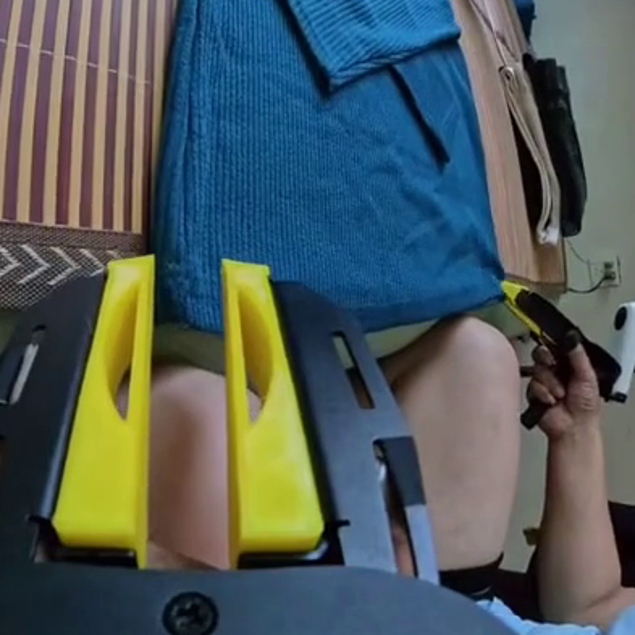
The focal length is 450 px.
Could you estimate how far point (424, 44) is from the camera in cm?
53.3

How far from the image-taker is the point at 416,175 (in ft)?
1.625

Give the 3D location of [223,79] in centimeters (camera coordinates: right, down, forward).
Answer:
(-5.1, -14.6, 25.0)

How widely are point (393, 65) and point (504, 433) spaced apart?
1.464 ft

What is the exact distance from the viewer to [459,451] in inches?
21.21

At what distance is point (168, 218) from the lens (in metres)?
0.205

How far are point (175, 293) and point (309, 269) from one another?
0.138 meters

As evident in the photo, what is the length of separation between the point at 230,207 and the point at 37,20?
14.8cm

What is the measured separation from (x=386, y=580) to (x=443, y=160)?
1.881 ft

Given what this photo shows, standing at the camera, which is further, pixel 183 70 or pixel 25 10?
pixel 183 70

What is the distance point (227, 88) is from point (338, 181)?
0.451 feet

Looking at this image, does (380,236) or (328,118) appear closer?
(328,118)

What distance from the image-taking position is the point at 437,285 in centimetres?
51.5

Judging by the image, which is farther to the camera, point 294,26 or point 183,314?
point 294,26

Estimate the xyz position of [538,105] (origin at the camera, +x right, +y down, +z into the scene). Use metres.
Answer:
(0.570, -0.481, 0.999)

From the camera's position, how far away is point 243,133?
0.268 m

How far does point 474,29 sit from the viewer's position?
912 millimetres

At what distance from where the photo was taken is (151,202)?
216 mm

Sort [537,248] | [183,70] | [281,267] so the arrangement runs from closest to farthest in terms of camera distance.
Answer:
[183,70] < [281,267] < [537,248]

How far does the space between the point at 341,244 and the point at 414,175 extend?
0.179 metres

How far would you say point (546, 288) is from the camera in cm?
120.0

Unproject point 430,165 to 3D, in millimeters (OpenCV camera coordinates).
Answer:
(142, -176, 531)

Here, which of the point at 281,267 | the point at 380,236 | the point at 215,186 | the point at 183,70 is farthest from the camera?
the point at 380,236
